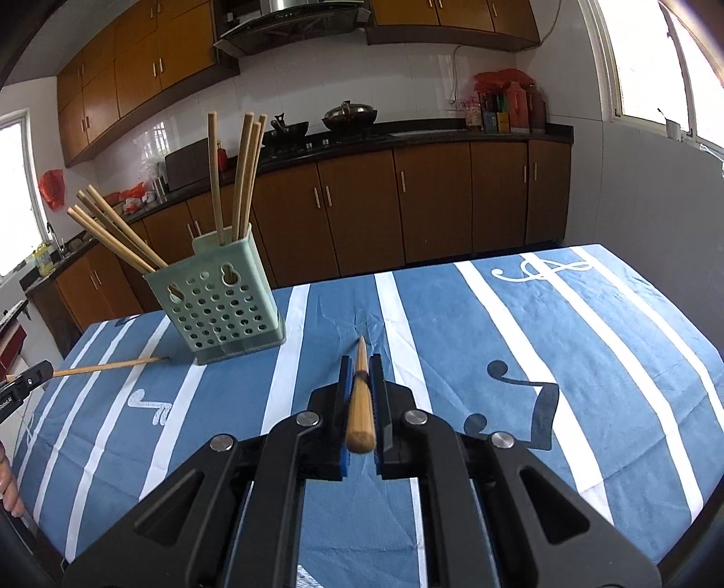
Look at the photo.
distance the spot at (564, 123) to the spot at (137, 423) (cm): 219.4
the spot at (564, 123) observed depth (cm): 116.1
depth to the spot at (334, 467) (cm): 6.4
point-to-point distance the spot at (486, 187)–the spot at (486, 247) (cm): 37.3
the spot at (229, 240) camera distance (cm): 29.6
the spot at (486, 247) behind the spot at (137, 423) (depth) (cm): 132.3
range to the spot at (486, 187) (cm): 135.0
